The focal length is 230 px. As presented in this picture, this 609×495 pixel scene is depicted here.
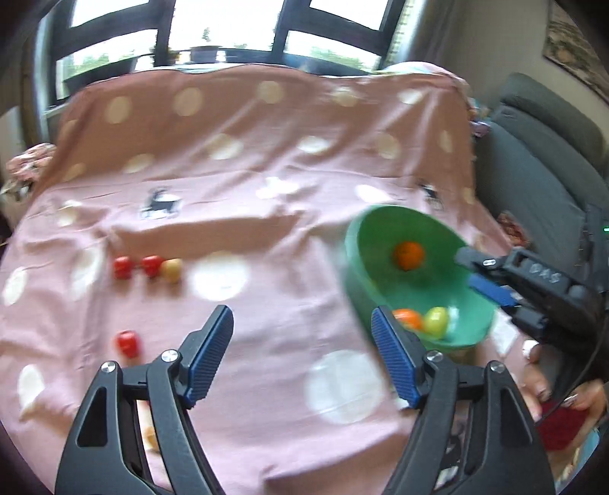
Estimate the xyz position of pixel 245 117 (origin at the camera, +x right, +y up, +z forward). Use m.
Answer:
(-0.131, 0.289, 0.445)

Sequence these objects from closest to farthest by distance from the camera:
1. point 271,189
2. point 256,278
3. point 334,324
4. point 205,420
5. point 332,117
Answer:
point 205,420
point 334,324
point 256,278
point 271,189
point 332,117

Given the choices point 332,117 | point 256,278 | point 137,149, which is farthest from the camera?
point 332,117

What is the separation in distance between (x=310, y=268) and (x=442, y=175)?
19.45 inches

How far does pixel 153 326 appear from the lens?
19.6 cm

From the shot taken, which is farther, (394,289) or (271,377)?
(394,289)

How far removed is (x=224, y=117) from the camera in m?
0.43

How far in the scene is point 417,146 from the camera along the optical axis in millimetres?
512

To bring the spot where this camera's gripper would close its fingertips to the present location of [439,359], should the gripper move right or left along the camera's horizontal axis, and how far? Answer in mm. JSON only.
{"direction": "right", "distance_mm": 49}

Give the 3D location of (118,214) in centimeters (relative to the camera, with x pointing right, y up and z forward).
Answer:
(-27.0, 5.1, 25.6)

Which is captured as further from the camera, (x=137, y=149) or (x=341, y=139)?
(x=341, y=139)

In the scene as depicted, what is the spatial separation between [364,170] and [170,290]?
459 mm

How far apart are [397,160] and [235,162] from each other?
38.2 cm

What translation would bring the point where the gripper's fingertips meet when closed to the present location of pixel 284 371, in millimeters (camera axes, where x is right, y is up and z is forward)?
(-19, -78, 62)

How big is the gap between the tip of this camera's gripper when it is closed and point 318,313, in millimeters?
101

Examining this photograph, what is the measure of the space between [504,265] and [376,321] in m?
0.10

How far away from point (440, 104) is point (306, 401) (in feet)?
2.36

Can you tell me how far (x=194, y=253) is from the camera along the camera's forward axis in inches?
10.57

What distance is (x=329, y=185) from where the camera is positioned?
17.13 inches

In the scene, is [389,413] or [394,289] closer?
[389,413]

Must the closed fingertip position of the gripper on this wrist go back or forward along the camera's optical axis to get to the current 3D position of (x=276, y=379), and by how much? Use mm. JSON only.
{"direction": "forward", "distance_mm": 57}

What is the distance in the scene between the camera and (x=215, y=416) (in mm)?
152

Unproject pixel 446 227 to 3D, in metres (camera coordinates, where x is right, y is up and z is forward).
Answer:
(0.200, 0.031, 0.286)

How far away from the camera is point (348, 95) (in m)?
0.51

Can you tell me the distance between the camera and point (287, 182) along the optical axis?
0.39 m

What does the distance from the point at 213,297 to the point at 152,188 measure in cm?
24.9

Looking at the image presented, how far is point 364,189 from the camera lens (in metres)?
0.45
